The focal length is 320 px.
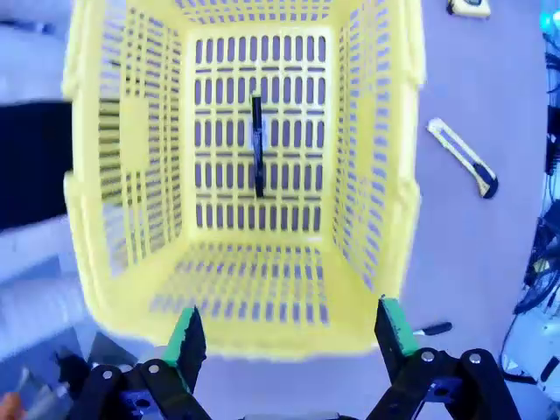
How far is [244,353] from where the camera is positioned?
235 millimetres

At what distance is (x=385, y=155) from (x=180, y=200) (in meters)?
0.262

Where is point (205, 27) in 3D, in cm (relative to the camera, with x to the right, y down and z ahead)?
(-9.1, -23.0, 33.9)

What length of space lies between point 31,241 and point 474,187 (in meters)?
0.564

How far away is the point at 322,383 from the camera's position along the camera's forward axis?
469 millimetres

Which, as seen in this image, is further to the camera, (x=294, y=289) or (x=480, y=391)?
(x=294, y=289)

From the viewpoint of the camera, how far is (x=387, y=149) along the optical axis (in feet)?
0.720

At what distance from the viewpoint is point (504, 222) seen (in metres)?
0.391

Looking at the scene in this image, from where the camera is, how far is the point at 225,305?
280mm

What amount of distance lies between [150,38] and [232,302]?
279 mm

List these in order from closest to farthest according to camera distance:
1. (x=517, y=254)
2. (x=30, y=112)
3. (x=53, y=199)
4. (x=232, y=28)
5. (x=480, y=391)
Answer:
(x=480, y=391) < (x=30, y=112) < (x=53, y=199) < (x=232, y=28) < (x=517, y=254)

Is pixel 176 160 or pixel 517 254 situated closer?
pixel 176 160

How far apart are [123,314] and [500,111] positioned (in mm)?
519

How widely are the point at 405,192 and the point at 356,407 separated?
1.510ft

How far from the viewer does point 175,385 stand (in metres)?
0.085

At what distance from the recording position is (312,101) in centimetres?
36.6

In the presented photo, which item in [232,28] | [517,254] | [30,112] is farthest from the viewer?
[517,254]

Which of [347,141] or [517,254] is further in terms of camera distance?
[517,254]

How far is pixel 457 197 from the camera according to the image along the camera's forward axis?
38.7 centimetres

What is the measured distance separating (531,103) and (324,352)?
0.455m

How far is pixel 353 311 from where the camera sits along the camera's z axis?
0.261 m

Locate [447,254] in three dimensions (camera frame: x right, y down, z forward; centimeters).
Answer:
(24.2, 5.9, 40.7)

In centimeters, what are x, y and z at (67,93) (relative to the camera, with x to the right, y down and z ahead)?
(-15.8, -9.0, 18.9)
